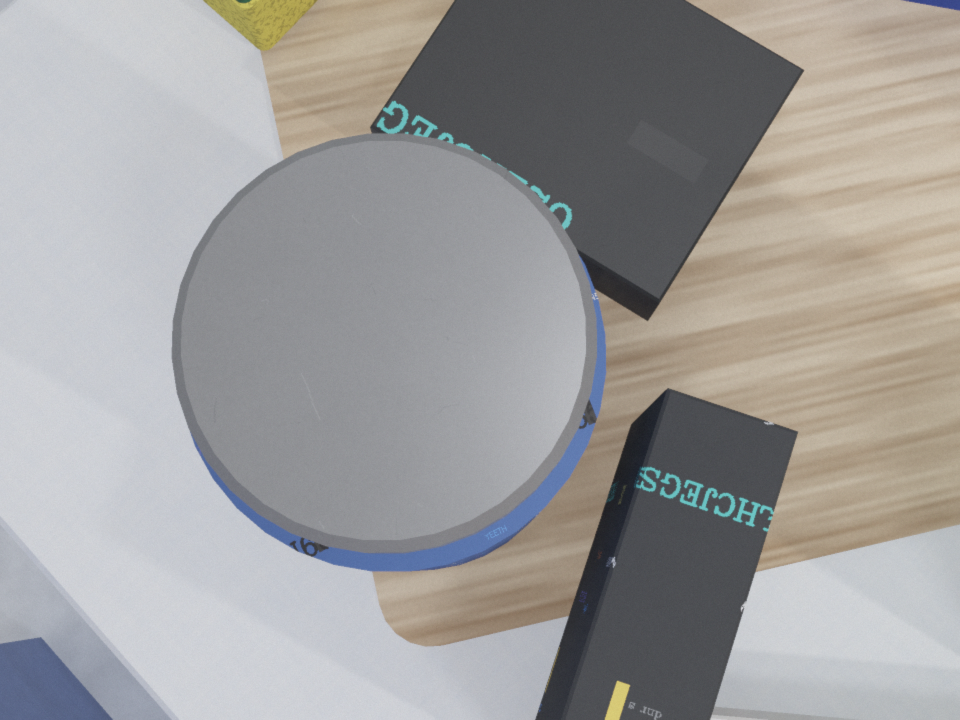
Distance of the surface at x=608, y=555 from the lens?
[1] 12 in [2] 5 in [3] 25 in
=> 1
I want to know how far the box at pixel x=601, y=119 is from the camera.
[1] 14 in [2] 10 in
=> 1
i need the depth for the surface at x=782, y=52
[1] 10 in [2] 15 in [3] 22 in
=> 2
Depth check: which is nearer the camera, the jar at pixel x=388, y=353 or the surface at x=241, y=587?
[1] the jar at pixel x=388, y=353 [2] the surface at x=241, y=587
=> 1
So how far away from us is the surface at x=425, y=130 in this picture?
[1] 14 in [2] 9 in [3] 5 in [4] 7 in
=> 1
Find the distance between the surface at x=374, y=219 and the camera.
[1] 5 in [2] 9 in
=> 2
